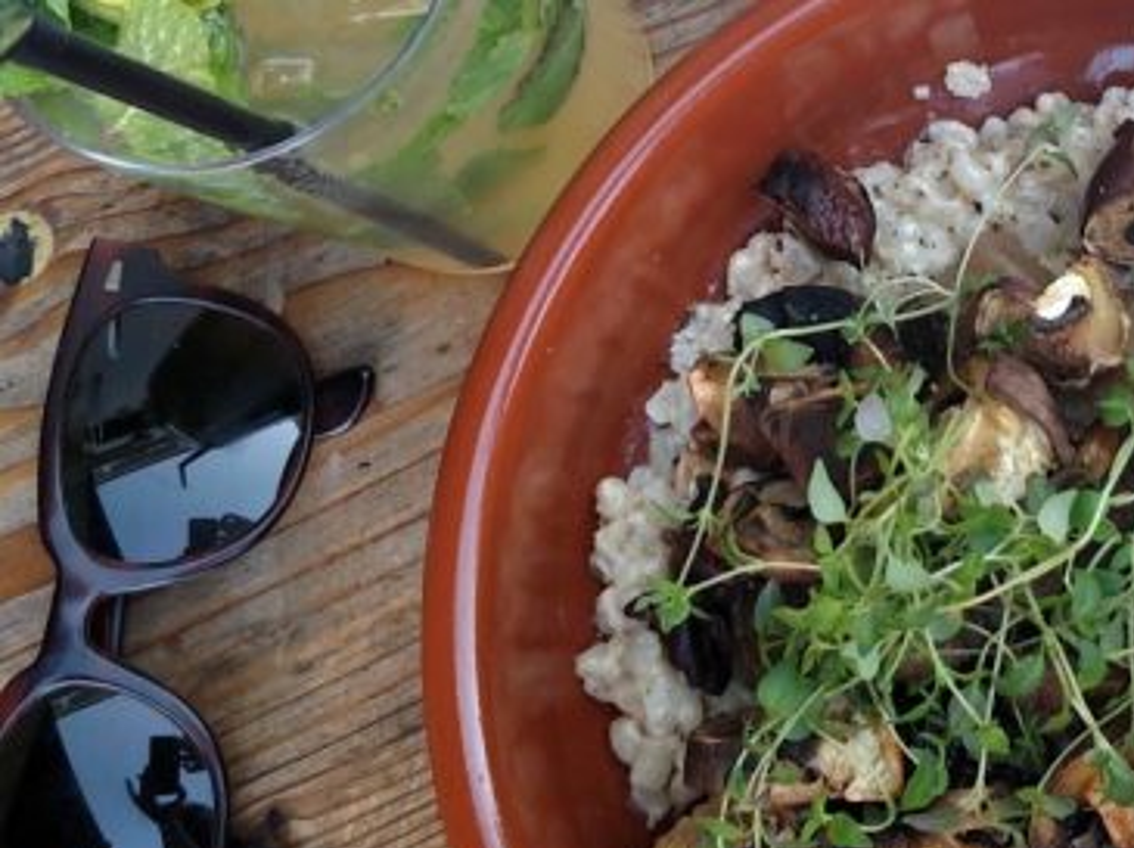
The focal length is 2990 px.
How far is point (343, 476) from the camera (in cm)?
55.8
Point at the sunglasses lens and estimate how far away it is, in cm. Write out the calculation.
Position in the image: (178, 430)
Edge pixels: (104, 557), (246, 315)
Size in pixels = sqrt((246 - 104)^2 + (557 - 315)^2) = 281 px
Physical size: about 5.3 cm
Distance = focal length * physical size / size in pixels = 2990 * 5.3 / 281 = 56.4 cm
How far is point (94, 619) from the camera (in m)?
0.553
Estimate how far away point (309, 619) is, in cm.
55.3
